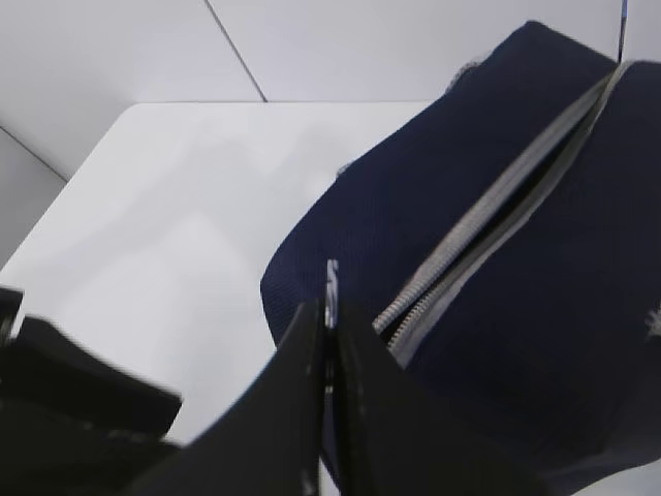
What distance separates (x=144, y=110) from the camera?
2.458ft

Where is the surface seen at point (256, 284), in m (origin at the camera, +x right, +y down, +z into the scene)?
(-0.074, 0.054, 0.491)

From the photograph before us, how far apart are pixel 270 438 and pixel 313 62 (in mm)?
551

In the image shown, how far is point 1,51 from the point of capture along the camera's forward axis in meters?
0.761

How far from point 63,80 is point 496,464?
34.36 inches

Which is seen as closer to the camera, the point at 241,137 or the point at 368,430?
the point at 368,430

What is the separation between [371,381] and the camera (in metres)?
0.083

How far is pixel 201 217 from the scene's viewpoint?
1.882ft

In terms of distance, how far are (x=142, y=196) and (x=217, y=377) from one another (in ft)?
0.943

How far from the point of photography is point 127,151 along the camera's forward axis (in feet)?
2.307

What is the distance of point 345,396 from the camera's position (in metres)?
0.085

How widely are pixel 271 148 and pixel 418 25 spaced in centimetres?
21.6

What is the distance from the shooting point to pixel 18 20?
2.242 feet

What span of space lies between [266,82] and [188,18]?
11.2 centimetres

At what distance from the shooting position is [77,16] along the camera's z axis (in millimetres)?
636

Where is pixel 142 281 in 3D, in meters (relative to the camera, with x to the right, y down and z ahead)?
(-0.206, 0.056, 0.548)

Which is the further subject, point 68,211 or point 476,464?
point 68,211

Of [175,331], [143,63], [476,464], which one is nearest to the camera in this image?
[476,464]

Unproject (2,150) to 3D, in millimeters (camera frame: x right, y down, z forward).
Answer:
(-663, -159, 1026)

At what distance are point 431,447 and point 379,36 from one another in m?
0.502

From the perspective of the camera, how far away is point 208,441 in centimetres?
6.7

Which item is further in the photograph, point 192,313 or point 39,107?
point 39,107

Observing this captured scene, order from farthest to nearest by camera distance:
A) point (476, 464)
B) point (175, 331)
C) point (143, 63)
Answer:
1. point (143, 63)
2. point (175, 331)
3. point (476, 464)
